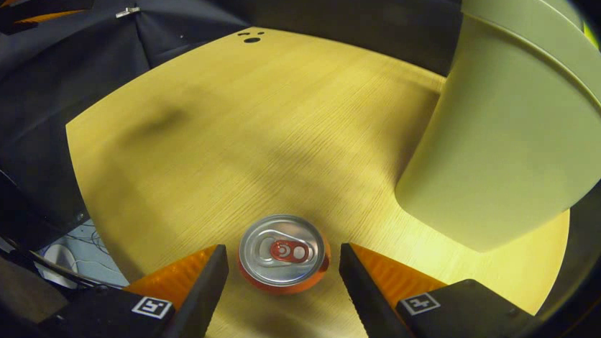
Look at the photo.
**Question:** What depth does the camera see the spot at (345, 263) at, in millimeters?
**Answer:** 141 millimeters.

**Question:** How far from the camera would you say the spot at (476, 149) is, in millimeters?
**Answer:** 135 millimeters.

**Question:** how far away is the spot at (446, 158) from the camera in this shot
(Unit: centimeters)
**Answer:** 16.3 centimeters.

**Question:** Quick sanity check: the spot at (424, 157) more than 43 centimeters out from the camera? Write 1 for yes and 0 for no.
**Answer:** 0

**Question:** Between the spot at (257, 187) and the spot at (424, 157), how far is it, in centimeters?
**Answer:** 17.8 centimeters.

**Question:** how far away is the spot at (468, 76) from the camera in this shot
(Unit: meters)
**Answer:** 0.109 meters.

